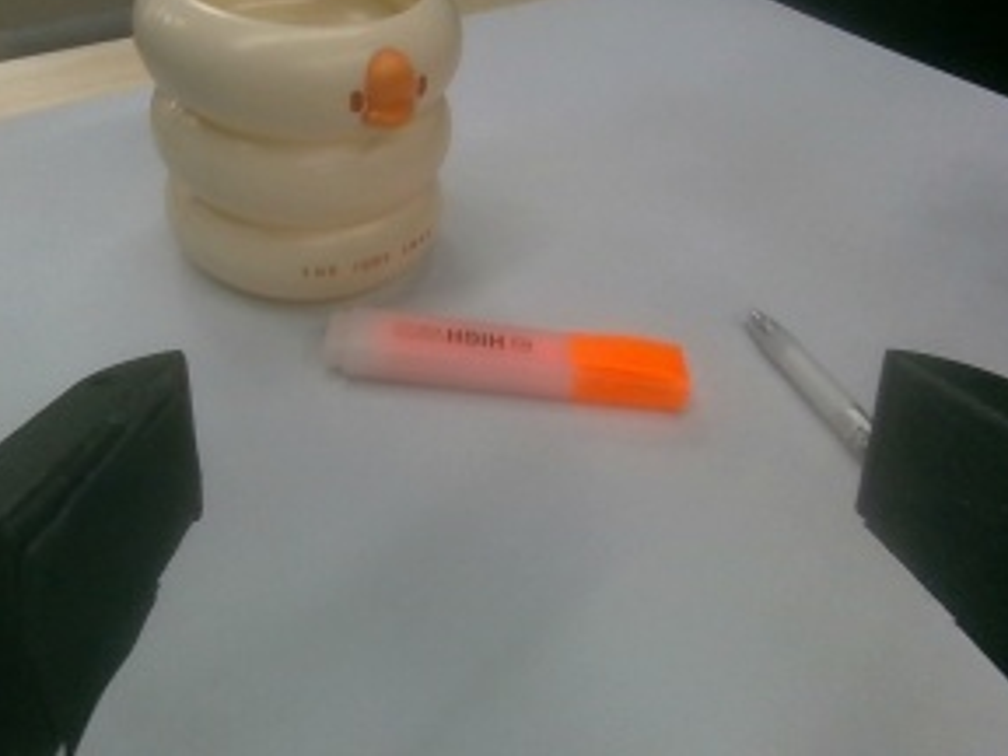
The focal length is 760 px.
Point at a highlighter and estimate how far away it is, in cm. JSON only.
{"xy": [509, 358], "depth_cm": 24.8}
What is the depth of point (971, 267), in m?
0.339
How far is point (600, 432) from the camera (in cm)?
24.6
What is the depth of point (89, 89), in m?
0.407
